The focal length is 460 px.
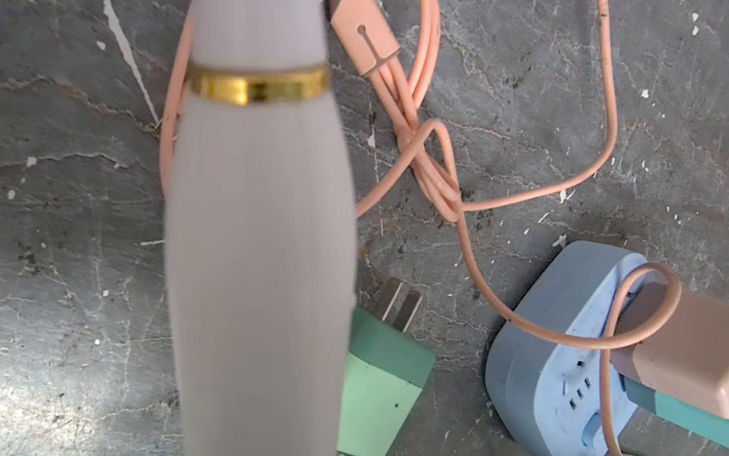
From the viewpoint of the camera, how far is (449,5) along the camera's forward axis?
7.48 inches

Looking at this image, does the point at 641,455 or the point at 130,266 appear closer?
the point at 130,266

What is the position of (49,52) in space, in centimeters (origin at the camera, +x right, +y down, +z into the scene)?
(-8.2, -4.3, 10.6)

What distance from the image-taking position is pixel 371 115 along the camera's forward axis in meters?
0.176

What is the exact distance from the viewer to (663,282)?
10.09 inches

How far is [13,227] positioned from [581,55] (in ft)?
0.823

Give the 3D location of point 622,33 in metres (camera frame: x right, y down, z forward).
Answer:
(0.123, -0.090, 0.265)

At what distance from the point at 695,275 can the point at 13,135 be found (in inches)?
16.68

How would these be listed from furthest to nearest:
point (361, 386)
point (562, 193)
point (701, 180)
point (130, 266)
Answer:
1. point (701, 180)
2. point (562, 193)
3. point (361, 386)
4. point (130, 266)

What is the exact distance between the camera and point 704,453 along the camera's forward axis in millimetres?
475

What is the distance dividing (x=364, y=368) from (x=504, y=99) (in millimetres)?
128

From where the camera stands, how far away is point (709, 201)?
0.368m

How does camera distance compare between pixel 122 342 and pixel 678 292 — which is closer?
pixel 122 342

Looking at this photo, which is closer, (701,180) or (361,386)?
(361,386)

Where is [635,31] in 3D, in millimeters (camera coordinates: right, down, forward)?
(131, -92, 271)

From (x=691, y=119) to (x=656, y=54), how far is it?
0.197 feet

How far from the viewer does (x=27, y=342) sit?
0.113 metres

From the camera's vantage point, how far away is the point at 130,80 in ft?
0.394

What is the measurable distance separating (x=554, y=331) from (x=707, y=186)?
21.6 cm

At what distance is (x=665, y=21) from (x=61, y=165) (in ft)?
1.004

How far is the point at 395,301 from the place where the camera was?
198mm

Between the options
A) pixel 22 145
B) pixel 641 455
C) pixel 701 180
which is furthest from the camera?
pixel 641 455

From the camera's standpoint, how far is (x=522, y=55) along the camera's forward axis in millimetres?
221
